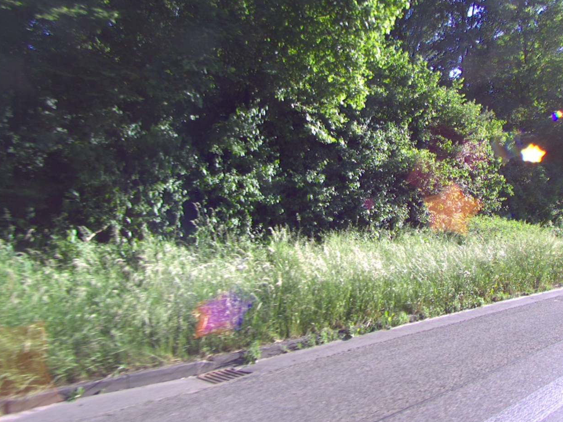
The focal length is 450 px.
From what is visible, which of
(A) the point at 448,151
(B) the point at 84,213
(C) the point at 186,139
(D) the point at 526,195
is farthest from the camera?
(D) the point at 526,195

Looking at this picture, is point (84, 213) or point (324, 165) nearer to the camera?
point (84, 213)

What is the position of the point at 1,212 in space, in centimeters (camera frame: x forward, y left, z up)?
(814, 489, -4)

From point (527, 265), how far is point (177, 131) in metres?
9.28

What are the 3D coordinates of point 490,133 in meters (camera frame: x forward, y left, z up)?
(19.43, -9.12, 3.26)

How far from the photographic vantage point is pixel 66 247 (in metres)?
7.50

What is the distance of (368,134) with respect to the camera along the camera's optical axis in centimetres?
1297

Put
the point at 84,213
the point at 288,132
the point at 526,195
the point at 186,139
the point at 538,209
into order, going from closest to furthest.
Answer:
1. the point at 84,213
2. the point at 186,139
3. the point at 288,132
4. the point at 526,195
5. the point at 538,209

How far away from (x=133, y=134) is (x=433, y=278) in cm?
711

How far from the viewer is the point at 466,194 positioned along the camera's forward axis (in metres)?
16.3

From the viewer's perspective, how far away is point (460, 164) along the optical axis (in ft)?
53.3

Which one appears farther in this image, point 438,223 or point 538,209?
point 538,209

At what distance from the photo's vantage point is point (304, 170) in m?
11.8

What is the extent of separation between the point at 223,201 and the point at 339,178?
12.0ft

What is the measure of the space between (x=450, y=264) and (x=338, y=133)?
15.7ft

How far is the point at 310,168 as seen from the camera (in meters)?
11.8

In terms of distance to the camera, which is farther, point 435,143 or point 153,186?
point 435,143

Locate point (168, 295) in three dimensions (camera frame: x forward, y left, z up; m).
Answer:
(5.87, 1.45, -1.05)

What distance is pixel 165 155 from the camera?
9086 millimetres

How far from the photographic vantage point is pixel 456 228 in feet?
48.4

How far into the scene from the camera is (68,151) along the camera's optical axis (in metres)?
7.74

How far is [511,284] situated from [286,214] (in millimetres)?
5547

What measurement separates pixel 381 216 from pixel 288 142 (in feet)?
10.8
